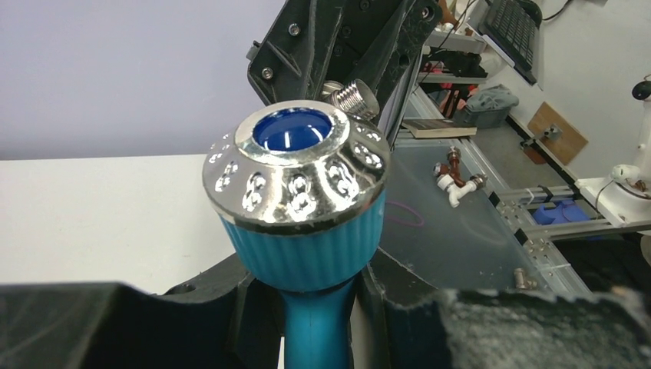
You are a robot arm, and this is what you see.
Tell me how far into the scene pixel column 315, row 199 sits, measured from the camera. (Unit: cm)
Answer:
about 6.9 cm
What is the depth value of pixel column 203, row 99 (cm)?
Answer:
about 78.9 cm
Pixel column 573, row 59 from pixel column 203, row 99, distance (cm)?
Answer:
about 244.8 cm
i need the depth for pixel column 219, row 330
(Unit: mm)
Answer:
about 51 mm
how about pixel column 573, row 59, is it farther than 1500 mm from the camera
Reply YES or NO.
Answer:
YES
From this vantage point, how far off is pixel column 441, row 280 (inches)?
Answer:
about 26.1 in
